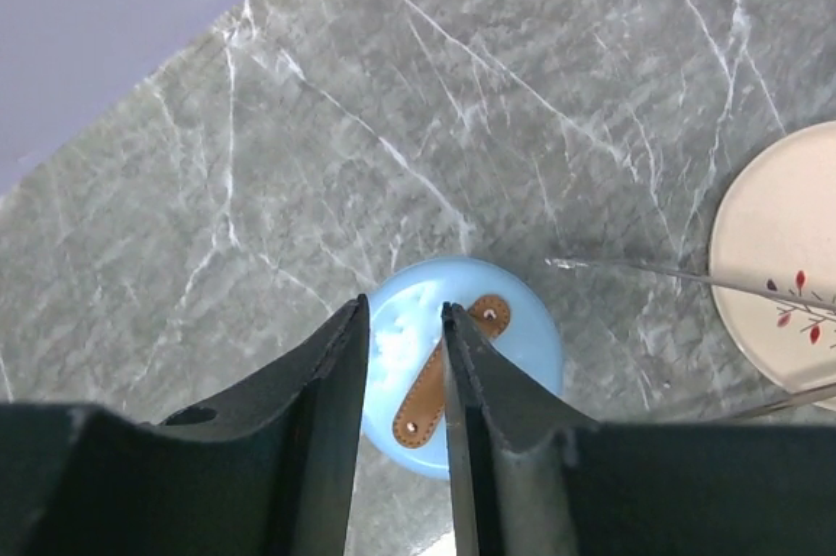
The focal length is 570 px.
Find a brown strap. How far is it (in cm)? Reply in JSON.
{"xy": [420, 411], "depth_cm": 25.9}
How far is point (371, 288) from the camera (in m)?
0.44
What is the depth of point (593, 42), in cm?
43.9
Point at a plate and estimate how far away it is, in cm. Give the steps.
Location: (803, 220)
Opposite edges: (801, 132), (801, 388)
Size in the image = 388 - 132 = 256 px
Physical size ≈ 18.5 cm
Distance = focal length * physical size / size in the image = 570 * 18.5 / 256 = 41.2 cm
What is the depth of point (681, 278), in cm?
42.1
